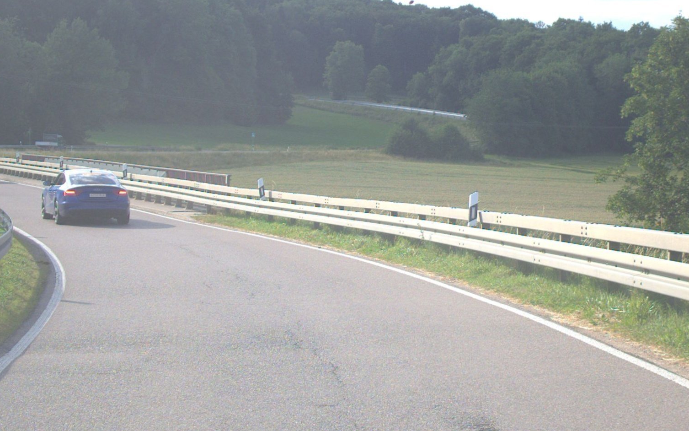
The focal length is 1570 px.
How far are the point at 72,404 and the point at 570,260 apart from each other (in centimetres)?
828

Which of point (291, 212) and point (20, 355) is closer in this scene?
point (20, 355)

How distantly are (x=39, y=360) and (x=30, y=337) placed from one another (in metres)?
2.10

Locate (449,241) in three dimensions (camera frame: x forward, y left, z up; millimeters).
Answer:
(24214, -1629, -399)

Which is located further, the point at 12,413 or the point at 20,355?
the point at 20,355

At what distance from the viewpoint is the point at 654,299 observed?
14.8 metres

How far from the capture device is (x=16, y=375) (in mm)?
12359

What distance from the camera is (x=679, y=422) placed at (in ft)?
30.9

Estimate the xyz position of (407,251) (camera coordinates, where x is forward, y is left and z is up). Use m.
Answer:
(26.40, -1.06, -0.61)

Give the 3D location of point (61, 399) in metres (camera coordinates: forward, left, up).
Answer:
(11.05, 1.99, -1.28)

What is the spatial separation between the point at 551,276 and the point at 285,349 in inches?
266

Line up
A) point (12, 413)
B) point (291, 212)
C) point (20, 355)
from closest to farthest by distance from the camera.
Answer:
point (12, 413)
point (20, 355)
point (291, 212)

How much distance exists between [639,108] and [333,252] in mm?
28671

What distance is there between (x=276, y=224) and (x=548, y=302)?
20370 millimetres

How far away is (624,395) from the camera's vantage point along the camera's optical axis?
1063cm

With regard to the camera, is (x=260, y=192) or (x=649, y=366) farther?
(x=260, y=192)

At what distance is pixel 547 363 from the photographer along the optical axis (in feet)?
40.6

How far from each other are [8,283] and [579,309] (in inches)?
317

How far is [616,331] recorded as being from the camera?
1474 centimetres

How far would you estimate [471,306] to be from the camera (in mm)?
17652

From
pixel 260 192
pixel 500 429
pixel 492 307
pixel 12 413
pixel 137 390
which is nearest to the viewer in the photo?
pixel 500 429

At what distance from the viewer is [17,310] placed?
1737 cm

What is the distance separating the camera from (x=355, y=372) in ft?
40.0
